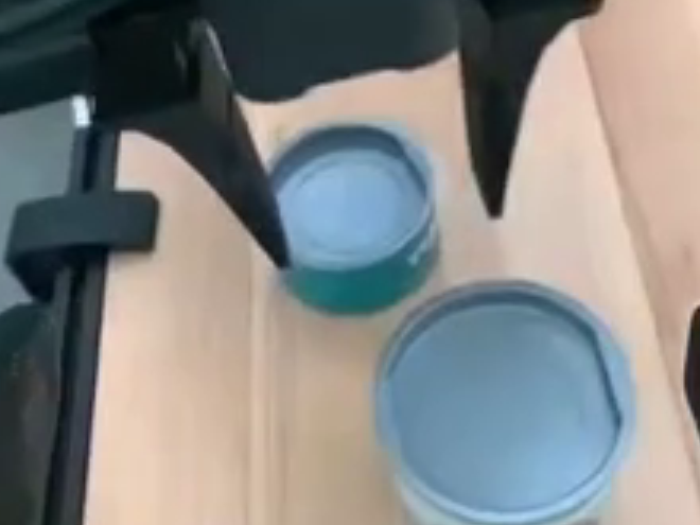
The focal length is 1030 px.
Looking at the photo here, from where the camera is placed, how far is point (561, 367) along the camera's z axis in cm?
27.1

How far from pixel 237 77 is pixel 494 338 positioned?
110mm

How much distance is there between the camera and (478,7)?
0.842ft

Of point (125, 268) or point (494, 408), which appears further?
point (125, 268)

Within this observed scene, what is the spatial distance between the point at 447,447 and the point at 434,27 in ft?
0.37

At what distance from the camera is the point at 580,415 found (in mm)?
264

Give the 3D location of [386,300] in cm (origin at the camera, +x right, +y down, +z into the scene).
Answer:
(1.2, 1.3, 37.2)

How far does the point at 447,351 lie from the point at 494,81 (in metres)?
0.07

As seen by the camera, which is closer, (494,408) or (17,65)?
(17,65)

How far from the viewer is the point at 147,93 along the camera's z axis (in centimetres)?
25.3

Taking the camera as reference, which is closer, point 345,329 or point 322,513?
point 322,513

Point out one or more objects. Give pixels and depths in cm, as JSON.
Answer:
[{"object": "smaller can", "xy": [354, 211], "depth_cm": 36.4}]

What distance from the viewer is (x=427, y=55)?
203mm

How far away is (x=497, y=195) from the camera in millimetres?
307

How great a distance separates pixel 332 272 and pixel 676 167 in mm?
137

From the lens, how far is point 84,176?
426 mm

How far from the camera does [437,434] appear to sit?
0.27 meters

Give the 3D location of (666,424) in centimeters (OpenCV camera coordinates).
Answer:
(10.0, 5.1, 33.9)
